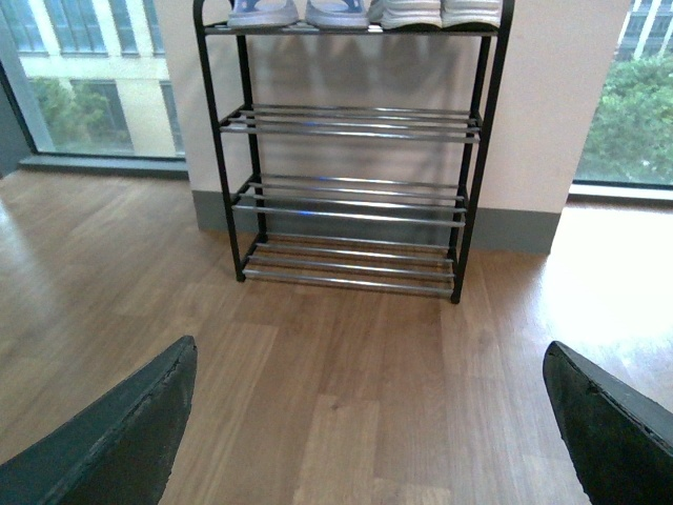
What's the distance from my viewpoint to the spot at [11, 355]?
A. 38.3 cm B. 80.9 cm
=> B
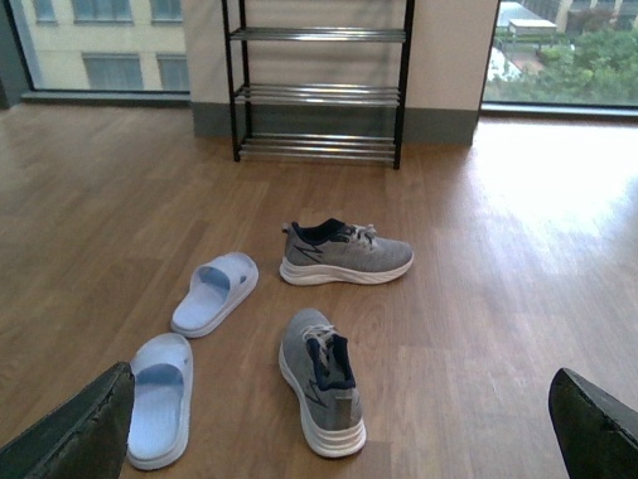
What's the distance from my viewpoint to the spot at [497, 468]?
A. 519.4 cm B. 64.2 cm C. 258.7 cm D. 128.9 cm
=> B
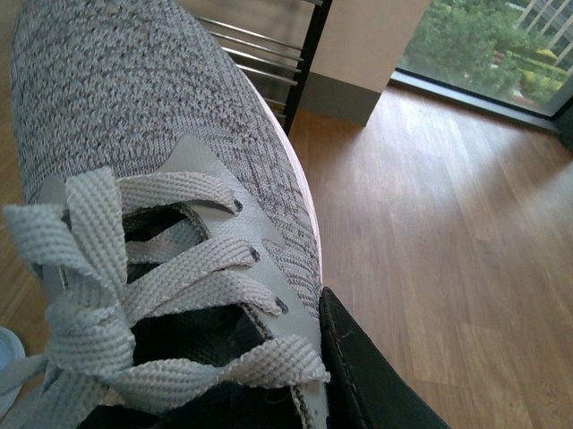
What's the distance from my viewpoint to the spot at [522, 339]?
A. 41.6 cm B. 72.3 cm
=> B
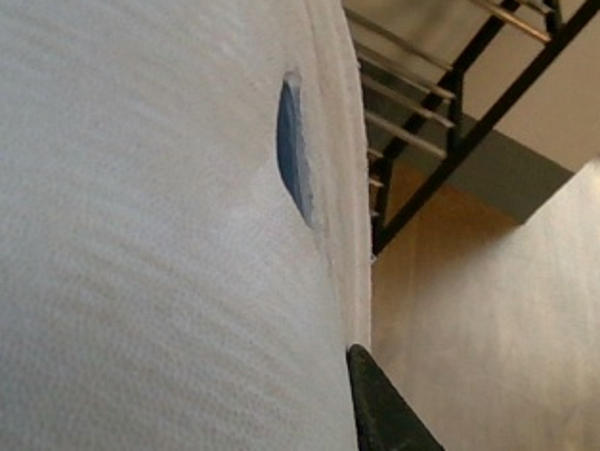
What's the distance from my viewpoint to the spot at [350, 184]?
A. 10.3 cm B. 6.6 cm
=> A
